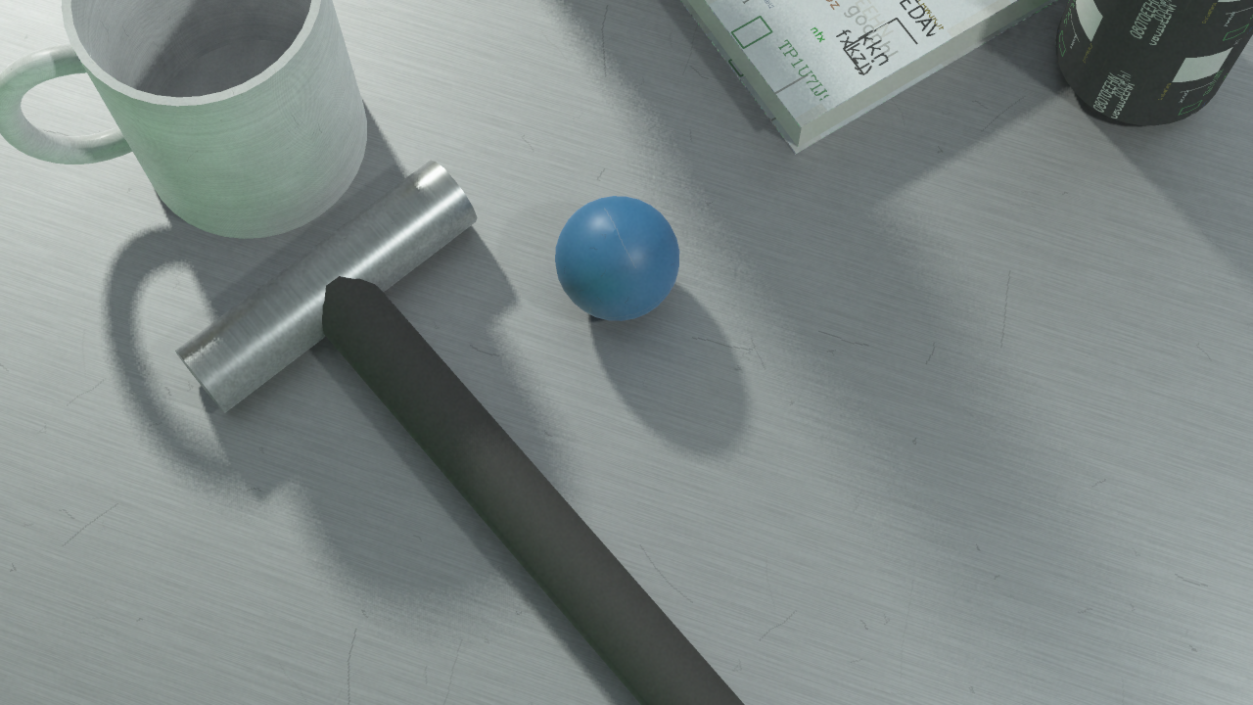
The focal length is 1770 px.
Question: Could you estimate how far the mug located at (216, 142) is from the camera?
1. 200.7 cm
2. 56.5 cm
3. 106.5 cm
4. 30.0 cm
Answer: 2.

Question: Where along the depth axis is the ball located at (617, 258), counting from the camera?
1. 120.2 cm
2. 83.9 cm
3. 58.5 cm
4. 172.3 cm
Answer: 3.

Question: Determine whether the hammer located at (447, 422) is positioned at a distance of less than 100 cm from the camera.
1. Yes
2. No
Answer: 1.

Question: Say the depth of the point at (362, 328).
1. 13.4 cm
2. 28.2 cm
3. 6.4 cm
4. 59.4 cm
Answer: 4.

